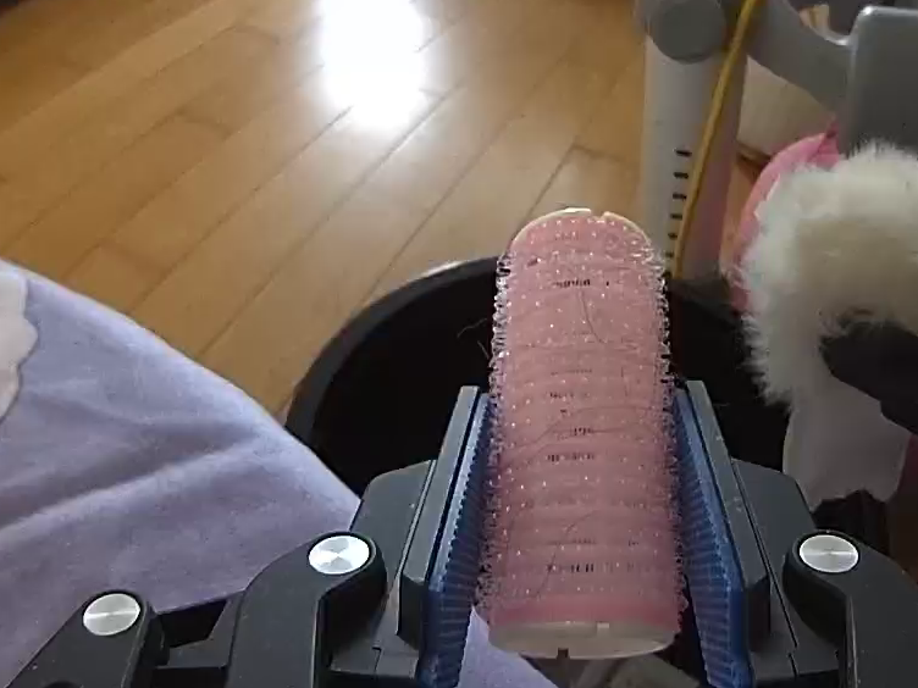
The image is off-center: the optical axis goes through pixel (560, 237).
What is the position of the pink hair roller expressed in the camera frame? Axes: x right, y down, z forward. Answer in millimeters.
(1, 43, 95)

